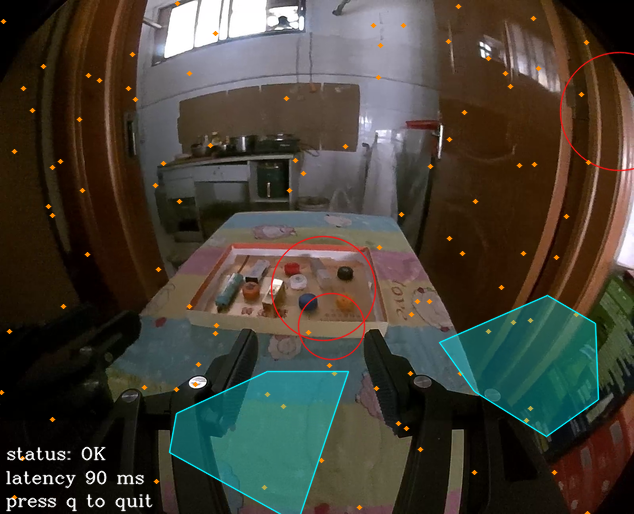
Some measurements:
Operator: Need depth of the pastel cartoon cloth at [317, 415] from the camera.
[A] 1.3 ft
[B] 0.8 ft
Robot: [B] 0.8 ft
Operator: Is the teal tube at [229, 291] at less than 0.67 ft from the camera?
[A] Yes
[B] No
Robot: [B] No
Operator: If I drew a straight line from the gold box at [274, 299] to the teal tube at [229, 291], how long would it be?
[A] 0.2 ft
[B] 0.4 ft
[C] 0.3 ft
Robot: [C] 0.3 ft
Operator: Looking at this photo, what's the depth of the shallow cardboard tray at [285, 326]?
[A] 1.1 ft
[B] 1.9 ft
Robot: [A] 1.1 ft
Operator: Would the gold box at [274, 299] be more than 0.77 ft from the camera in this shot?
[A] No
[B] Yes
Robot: [B] Yes
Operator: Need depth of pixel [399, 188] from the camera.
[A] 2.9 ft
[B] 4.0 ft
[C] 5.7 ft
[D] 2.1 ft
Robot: [C] 5.7 ft
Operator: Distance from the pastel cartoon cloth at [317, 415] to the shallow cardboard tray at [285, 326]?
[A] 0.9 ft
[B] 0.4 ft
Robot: [B] 0.4 ft
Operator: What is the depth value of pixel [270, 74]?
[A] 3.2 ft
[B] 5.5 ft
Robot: [B] 5.5 ft
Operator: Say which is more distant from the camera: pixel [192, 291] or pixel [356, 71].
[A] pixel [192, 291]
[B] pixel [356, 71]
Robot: [B] pixel [356, 71]
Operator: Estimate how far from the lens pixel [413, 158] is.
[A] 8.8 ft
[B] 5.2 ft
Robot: [B] 5.2 ft
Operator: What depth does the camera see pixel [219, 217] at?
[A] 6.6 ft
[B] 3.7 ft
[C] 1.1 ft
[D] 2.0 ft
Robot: [A] 6.6 ft
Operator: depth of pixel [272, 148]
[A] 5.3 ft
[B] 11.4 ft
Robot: [A] 5.3 ft
